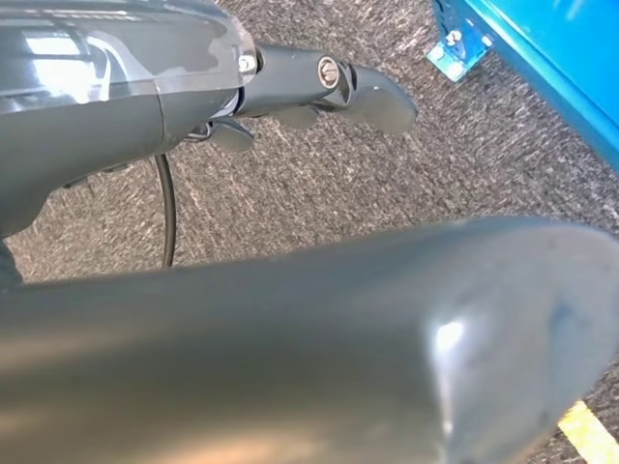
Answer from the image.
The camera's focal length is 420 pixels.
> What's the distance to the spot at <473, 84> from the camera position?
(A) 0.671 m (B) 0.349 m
(A)
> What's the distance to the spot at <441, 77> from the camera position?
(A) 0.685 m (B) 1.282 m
(A)
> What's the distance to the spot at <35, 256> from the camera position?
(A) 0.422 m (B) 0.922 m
(B)
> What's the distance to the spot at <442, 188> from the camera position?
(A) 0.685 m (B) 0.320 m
(A)
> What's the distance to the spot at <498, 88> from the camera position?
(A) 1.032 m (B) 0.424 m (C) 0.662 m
(C)
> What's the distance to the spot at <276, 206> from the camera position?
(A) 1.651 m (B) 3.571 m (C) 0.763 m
(C)
